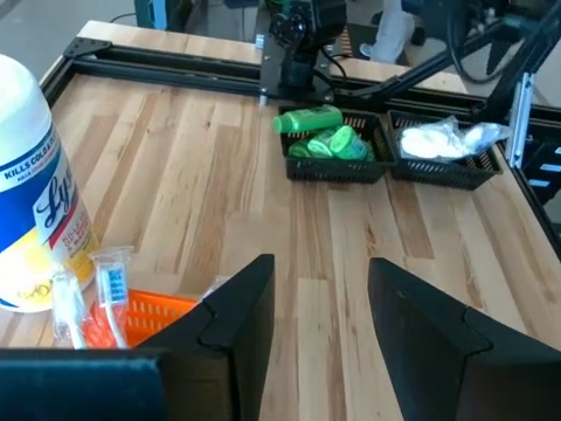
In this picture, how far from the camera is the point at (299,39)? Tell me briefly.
22.3 inches.

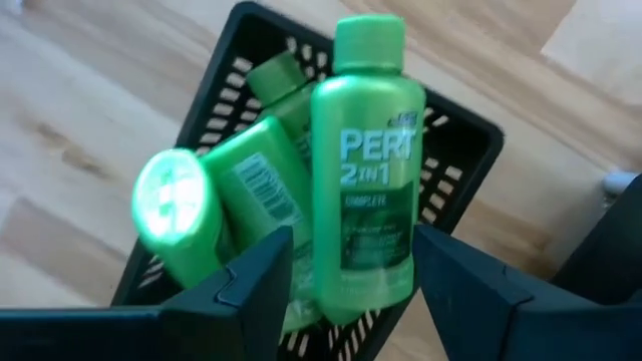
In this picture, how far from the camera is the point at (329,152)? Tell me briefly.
3.9 inches.

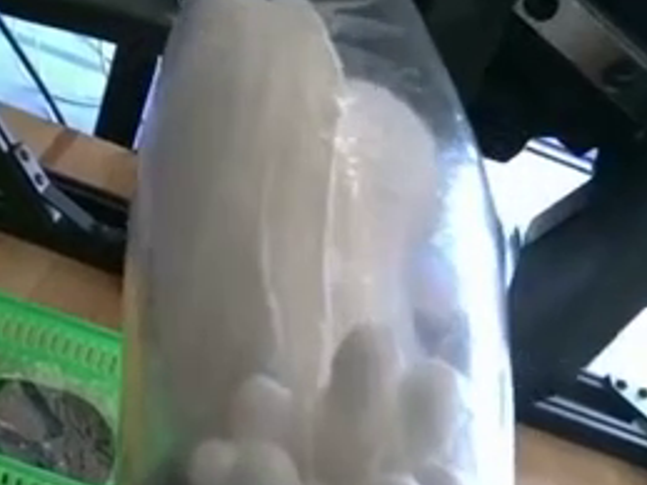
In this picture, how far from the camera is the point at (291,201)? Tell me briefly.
3.0 inches.

